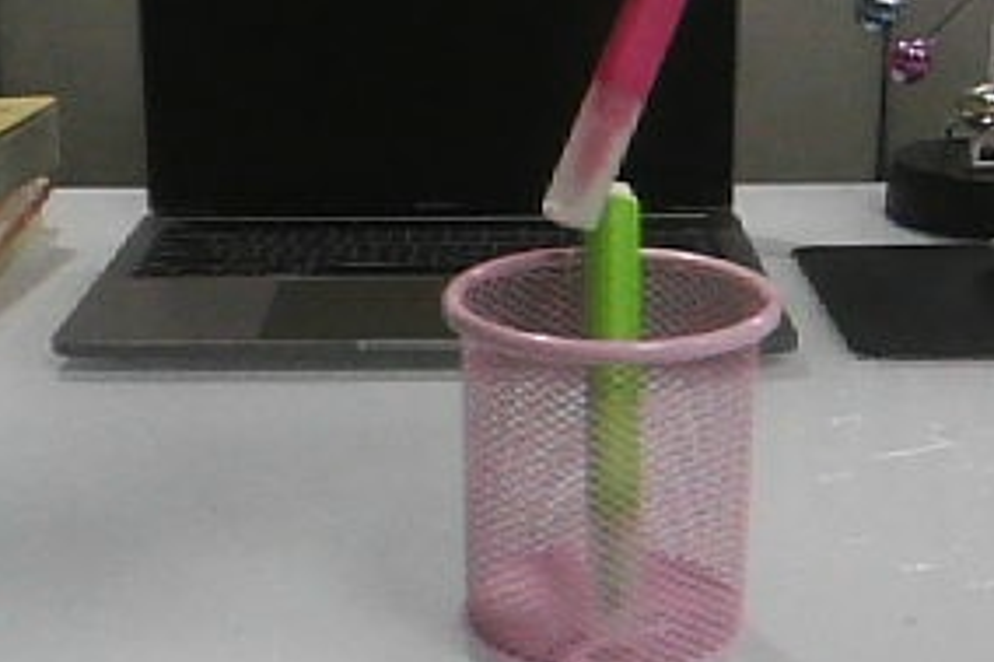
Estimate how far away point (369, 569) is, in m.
0.54
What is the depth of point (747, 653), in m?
0.48
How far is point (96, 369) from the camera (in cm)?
69.7
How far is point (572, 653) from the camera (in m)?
0.46
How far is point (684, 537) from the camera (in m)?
0.45
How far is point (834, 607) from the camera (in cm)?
51.1
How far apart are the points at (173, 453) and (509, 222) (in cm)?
31.1
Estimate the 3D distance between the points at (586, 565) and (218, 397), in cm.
28.4
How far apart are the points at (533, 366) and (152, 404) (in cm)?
28.3
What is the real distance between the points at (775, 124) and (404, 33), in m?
0.34
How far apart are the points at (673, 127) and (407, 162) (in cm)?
13.6
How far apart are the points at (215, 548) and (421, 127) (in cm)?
38.8
